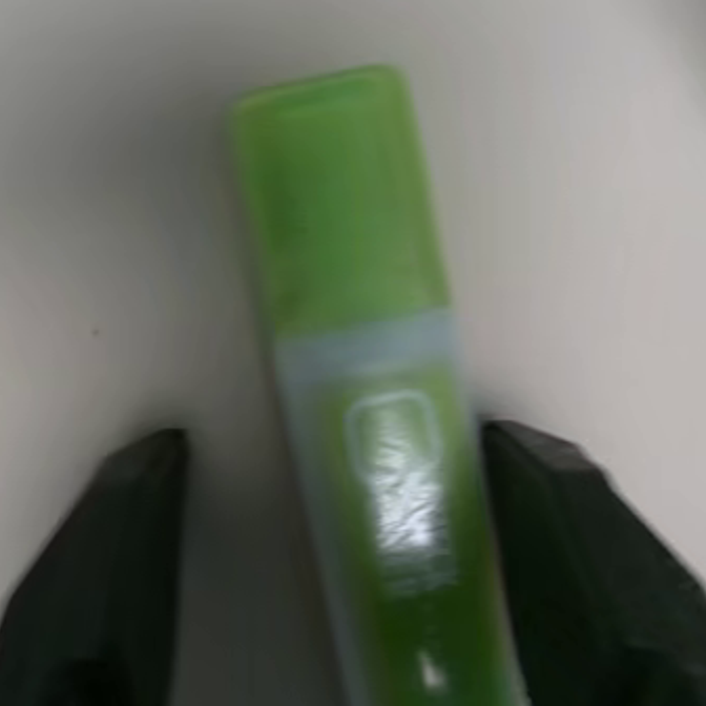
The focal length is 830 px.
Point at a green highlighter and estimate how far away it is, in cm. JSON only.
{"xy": [381, 427], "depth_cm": 10.2}
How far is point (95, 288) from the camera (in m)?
0.11
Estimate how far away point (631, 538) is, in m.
0.09
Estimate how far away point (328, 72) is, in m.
0.12
